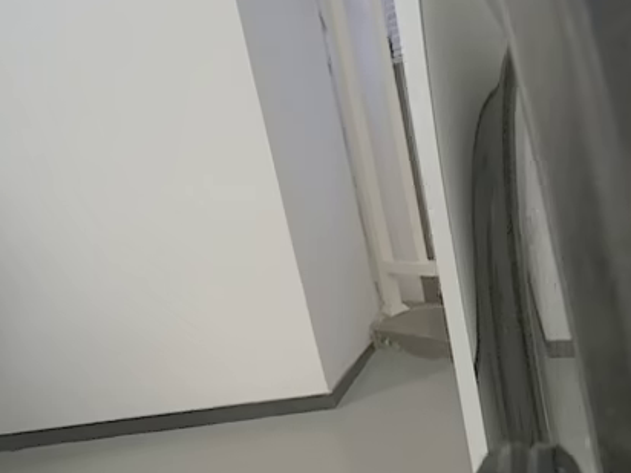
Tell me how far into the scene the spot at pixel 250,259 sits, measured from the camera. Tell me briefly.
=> Around 1.52 metres.
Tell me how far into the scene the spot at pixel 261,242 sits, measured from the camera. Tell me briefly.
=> Around 1.51 metres.
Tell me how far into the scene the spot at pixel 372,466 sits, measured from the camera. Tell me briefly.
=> Around 1.25 metres.
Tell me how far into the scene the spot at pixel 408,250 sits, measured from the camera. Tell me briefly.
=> Around 1.77 metres.
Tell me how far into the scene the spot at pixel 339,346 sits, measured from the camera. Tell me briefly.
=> Around 1.61 metres.
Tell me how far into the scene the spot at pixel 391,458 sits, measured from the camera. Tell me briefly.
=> Around 1.25 metres.
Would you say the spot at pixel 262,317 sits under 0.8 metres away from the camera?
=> no
